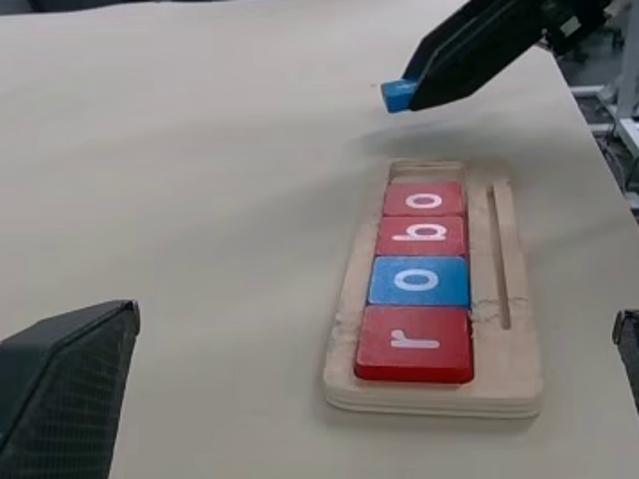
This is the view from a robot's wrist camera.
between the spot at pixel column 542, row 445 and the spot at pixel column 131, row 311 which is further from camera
the spot at pixel column 542, row 445
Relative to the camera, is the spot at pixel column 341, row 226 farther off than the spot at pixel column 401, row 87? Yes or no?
no
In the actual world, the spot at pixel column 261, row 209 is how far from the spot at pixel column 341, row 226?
around 0.041 m
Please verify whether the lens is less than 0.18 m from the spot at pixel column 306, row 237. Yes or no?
no
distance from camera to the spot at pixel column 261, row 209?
around 0.310 m
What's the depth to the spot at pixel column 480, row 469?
around 0.170 m
